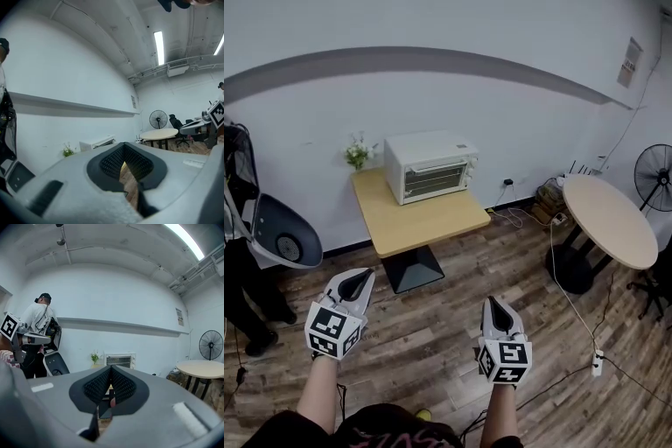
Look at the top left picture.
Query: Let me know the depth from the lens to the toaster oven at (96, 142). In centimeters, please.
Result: 69.5 centimeters.
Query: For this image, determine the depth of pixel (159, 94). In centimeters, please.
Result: 250.0 centimeters.
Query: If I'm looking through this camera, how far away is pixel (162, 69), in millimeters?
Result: 1988 millimeters.
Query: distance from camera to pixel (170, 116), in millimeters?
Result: 1902 millimeters.
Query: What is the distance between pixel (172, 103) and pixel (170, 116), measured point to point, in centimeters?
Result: 68.3 centimeters.
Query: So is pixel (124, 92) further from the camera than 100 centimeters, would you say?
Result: Yes.
